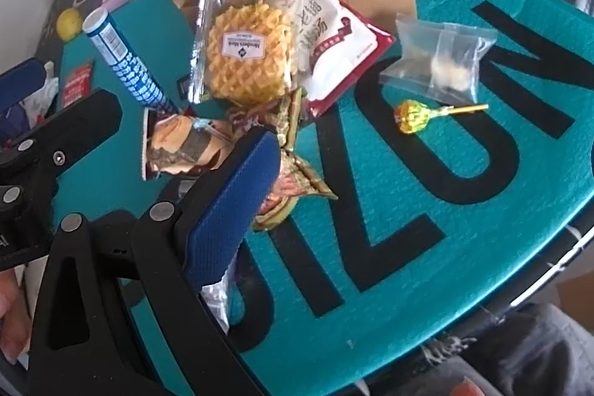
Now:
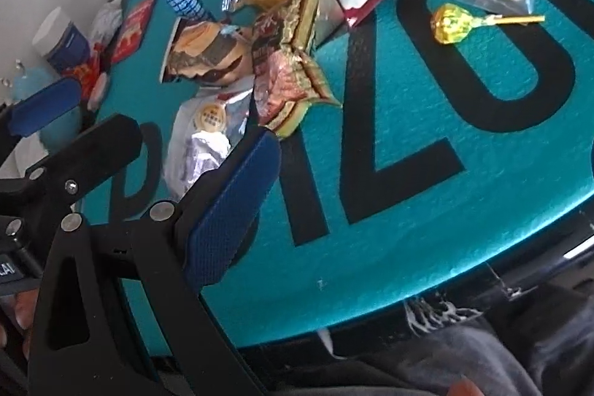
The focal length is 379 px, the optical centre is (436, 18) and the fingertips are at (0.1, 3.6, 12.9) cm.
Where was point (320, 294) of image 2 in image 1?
[353, 351]
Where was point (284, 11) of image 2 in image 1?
[273, 117]
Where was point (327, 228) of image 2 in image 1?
[341, 298]
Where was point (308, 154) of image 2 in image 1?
[305, 237]
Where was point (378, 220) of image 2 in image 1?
[385, 285]
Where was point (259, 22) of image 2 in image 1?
[239, 121]
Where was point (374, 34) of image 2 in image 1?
[339, 123]
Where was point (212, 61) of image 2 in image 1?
[192, 156]
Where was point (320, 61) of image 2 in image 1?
[303, 155]
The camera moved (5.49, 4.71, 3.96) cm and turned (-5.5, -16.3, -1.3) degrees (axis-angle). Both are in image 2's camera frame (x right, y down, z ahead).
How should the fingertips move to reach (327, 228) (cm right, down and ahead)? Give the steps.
Same point in image 1: (341, 298)
Lens distortion: too large to triangulate
Depth by eye ≈ 18.6 cm
Right of the camera ≈ -6.3 cm
Down from the camera ≈ 12.0 cm
From the fingertips = (right, down, depth) - fingertips = (-6.3, 12.0, 18.6) - (0.1, 3.6, 12.9) = (-6.4, 8.4, 5.7) cm
Is that point where the fingertips would close? no
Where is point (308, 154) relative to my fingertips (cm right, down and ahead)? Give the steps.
Same point in image 1: (305, 237)
Lens distortion: too large to triangulate
Depth by eye ≈ 22.6 cm
Right of the camera ≈ -8.4 cm
Down from the camera ≈ 8.9 cm
From the fingertips = (right, down, depth) - fingertips = (-8.4, 8.9, 22.6) - (0.1, 3.6, 12.9) = (-8.5, 5.3, 9.7) cm
Is that point where the fingertips would close? no
